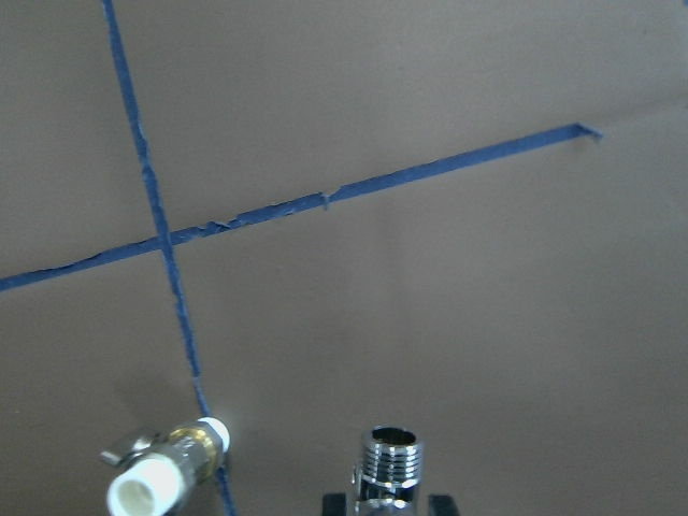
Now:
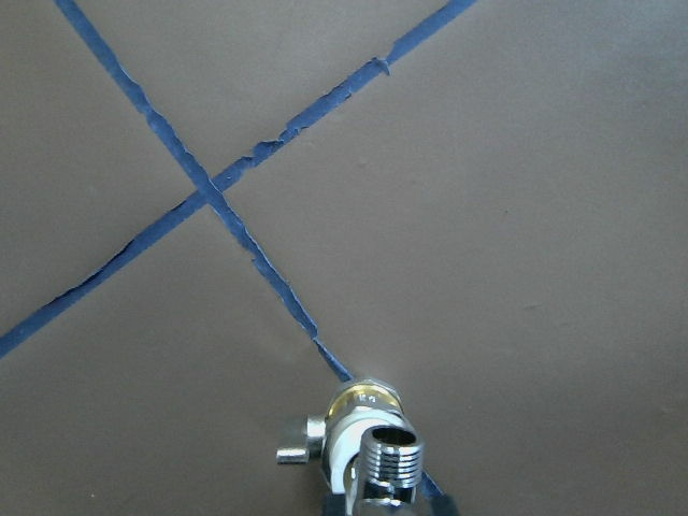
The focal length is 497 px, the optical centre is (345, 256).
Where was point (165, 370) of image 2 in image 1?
[89, 352]
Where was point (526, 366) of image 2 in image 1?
[331, 466]
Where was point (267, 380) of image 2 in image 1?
[151, 391]
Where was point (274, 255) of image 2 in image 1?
[191, 307]
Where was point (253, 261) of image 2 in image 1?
[174, 305]
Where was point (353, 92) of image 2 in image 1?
[294, 212]
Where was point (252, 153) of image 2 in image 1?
[204, 226]
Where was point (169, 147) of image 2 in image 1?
[149, 197]
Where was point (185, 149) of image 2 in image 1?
[159, 203]
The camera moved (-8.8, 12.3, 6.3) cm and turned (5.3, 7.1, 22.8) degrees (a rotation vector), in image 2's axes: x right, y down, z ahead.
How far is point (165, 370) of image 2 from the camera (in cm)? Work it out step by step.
Match in image 1: (89, 352)
Lens distortion: small
Corrected for the turn = (89, 352) rotated by (-5.3, -7.1, -22.8) degrees = (72, 524)
Disparity in y = 524 - 370 = 154 px
Pixels from centre = 524 - 256 = 268 px
Depth = (focal length * move down - pixels from centre * move ahead) / disparity = (497 * 12.3 - 268 * 6.3) / 154 = (6113.1 - 1688.4) / 154 = 4424.7 / 154 = 28.7 cm
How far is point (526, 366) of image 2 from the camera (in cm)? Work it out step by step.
Match in image 1: (331, 466)
Lens distortion: small
Corrected for the turn = (331, 466) rotated by (-5.3, -7.1, -22.8) degrees = (365, 522)
Disparity in x = 365 - 526 = -161 px
Pixels from centre = 365 - 345 = 20 px
Depth = (focal length * move right - pixels from centre * move ahead) / disparity = (497 * (-8.8) - 20 * 6.3) / (-161) = (-4373.6 - 126) / (-161) = -4499.6 / (-161) = 27.9 cm
